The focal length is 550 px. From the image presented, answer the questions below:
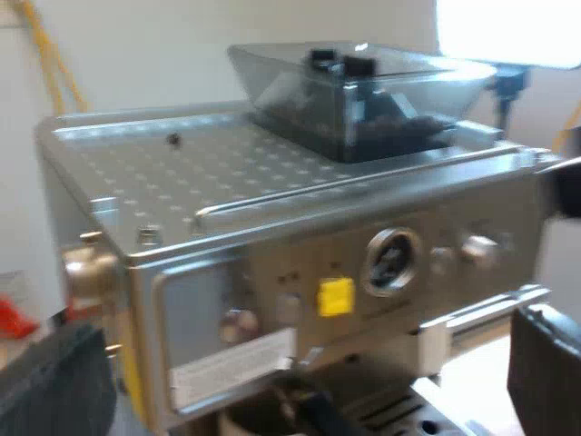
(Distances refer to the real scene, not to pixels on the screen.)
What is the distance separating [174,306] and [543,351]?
17.8cm

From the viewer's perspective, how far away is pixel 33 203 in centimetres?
84.6

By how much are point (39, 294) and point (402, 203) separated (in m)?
0.643

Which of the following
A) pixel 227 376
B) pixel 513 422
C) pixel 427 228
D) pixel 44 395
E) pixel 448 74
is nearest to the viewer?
pixel 44 395

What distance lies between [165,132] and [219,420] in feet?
0.739

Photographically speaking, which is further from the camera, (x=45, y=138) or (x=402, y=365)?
(x=402, y=365)

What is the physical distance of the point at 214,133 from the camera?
0.402 metres

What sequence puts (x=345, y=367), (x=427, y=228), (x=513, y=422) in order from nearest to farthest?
(x=427, y=228) < (x=345, y=367) < (x=513, y=422)

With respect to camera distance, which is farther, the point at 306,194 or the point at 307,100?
the point at 307,100

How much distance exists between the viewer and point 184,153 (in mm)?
357

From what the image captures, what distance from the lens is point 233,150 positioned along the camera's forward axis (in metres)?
0.369

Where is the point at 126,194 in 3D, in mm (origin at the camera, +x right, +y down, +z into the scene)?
(-90, -20, 292)

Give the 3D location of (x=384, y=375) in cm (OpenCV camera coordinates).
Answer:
(8.5, 14.1, 54.2)

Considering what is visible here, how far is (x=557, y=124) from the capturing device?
1.158 metres

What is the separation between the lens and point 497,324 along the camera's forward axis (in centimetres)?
76.4

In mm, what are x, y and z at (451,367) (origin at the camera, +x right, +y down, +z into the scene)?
(187, 165, 675)

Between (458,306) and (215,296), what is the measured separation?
0.185 metres

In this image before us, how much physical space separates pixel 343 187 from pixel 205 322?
107 mm

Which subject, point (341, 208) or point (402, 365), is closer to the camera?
point (341, 208)

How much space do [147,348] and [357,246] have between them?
12.0 cm

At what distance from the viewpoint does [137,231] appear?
25.1 cm

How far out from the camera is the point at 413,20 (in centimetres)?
98.8

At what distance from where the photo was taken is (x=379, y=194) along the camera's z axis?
30.6 centimetres
